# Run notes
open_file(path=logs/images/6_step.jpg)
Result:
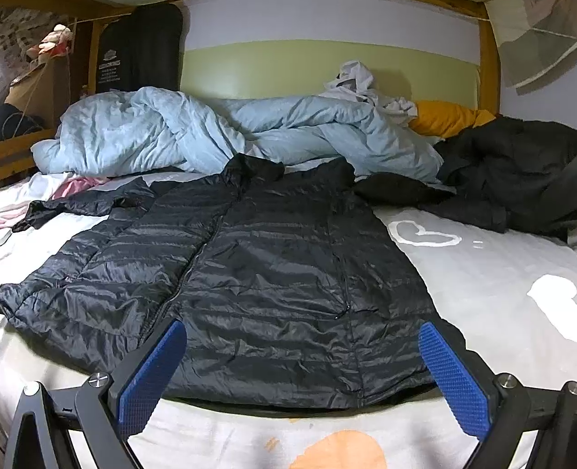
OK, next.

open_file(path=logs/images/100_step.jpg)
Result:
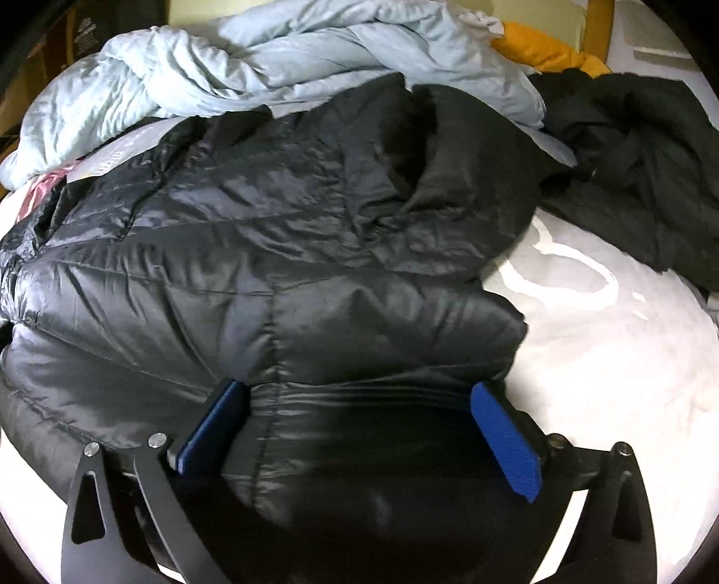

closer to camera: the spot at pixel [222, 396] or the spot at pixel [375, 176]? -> Looks like the spot at pixel [222, 396].
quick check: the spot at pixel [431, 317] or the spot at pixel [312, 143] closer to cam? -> I'd say the spot at pixel [431, 317].
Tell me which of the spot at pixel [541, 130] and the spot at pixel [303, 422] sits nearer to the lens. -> Going with the spot at pixel [303, 422].
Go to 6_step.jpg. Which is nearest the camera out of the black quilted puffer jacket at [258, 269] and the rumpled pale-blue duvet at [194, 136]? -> The nearer one is the black quilted puffer jacket.
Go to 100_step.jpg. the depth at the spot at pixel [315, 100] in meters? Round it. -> About 0.39 m.
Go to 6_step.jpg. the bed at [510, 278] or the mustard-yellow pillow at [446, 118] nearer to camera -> That would be the bed.
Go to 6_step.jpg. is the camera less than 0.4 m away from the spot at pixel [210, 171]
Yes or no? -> no
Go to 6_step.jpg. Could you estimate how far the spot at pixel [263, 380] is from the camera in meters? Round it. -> It's roughly 0.19 m from the lens.
